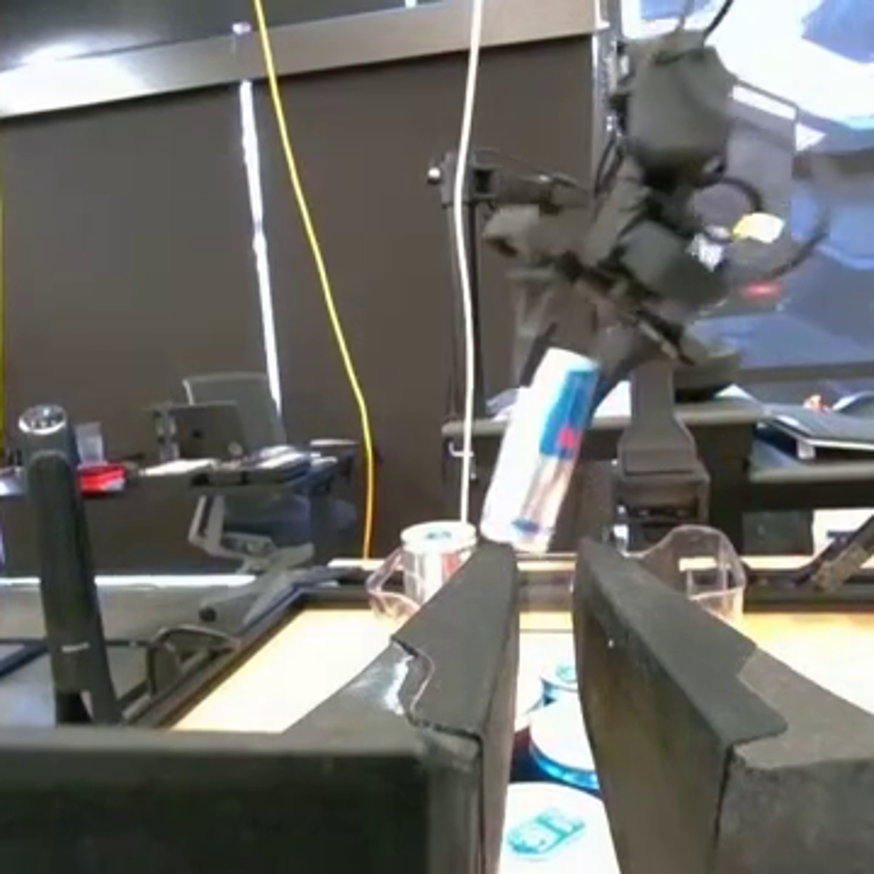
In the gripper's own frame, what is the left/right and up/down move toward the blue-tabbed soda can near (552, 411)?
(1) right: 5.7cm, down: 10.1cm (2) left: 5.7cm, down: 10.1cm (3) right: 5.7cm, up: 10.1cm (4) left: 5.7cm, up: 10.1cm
1

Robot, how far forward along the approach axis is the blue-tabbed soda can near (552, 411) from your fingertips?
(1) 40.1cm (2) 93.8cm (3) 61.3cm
1

